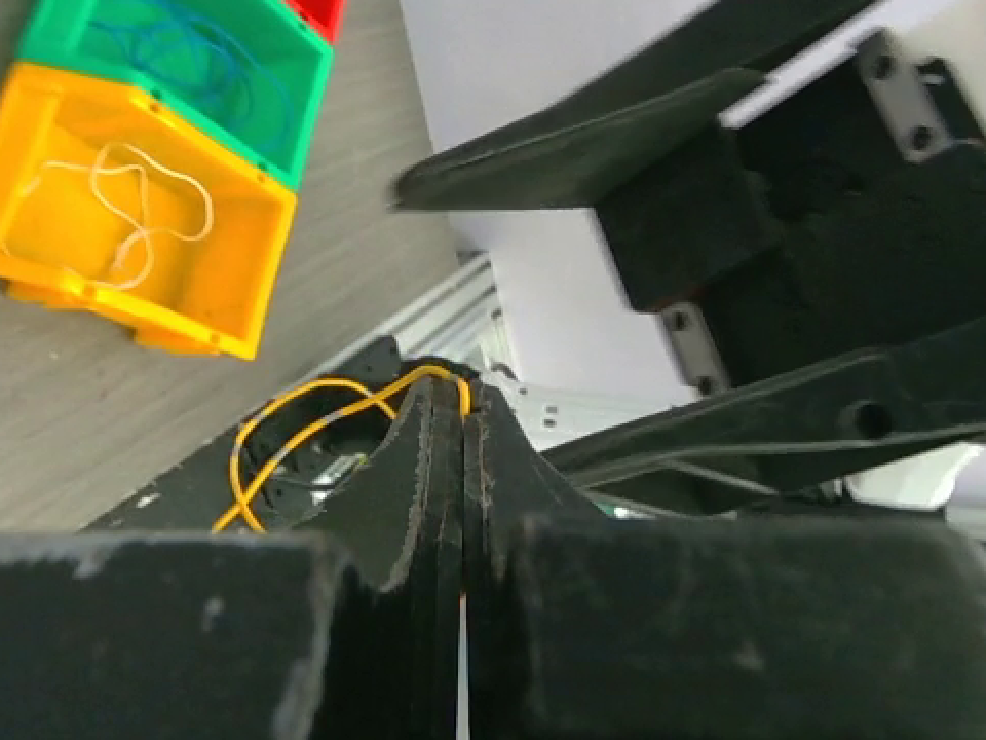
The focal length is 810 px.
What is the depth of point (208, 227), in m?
0.522
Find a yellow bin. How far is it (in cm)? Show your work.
Location: (97, 202)
Edge pixels: (92, 308), (165, 107)
Size in the image = √((165 - 92)² + (308 - 107)²) = 214 px
Physical size ≈ 12.3 cm
Distance = focal length · physical size / size in the image = 810 · 12.3 / 214 = 46.6 cm
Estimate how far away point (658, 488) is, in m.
0.204
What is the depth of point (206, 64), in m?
0.591
